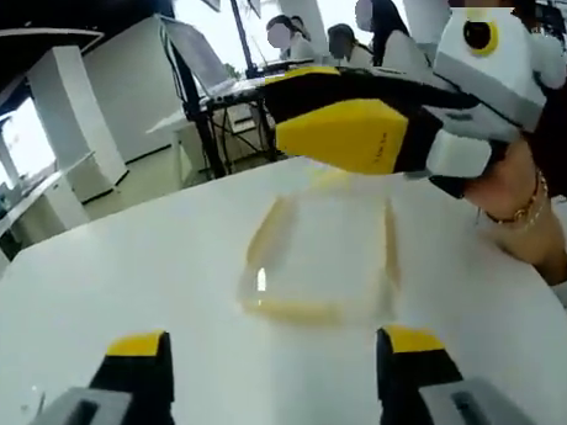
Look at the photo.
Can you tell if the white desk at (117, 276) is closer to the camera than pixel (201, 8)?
Yes.
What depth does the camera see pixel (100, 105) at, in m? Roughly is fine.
Close to 3.64 m.
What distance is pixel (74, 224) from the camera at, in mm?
2108 mm from the camera.
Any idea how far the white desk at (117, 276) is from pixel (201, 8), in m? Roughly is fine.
~4.68 m
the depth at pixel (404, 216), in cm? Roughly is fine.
Close to 28 cm.
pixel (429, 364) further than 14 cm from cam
No.
